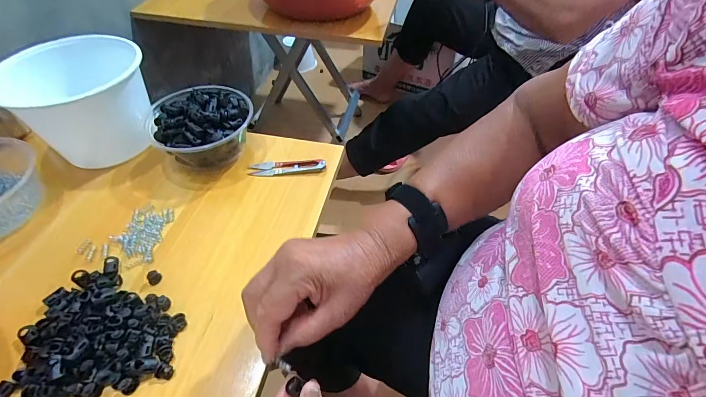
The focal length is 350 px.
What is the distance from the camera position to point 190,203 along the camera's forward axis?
433 mm

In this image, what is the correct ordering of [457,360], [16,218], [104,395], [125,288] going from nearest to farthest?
[457,360] → [104,395] → [125,288] → [16,218]

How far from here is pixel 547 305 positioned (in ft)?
0.587

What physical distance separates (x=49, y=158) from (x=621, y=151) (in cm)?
65.8

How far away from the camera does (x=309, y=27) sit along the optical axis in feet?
2.525

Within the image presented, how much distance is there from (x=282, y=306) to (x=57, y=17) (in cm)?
85.7

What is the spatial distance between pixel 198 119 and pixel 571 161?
1.288ft

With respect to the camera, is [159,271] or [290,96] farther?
[290,96]

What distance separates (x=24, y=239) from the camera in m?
0.394

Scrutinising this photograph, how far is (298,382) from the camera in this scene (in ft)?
0.916

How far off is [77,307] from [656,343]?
17.01 inches

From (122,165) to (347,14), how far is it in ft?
1.924

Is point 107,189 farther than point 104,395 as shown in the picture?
Yes

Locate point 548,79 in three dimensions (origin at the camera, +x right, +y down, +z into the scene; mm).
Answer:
(183, -112, 329)

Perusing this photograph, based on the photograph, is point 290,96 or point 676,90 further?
point 290,96

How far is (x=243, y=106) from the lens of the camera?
0.467 m

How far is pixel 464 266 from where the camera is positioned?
1.018 feet

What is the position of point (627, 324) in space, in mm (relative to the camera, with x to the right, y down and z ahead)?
(122, 56, 156)

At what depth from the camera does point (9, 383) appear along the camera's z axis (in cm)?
29.5

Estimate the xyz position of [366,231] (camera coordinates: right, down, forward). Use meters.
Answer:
(0.011, 0.029, 0.306)

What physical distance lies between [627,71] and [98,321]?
45.5 cm

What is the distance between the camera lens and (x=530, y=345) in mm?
204

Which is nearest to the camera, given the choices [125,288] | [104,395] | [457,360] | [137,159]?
[457,360]
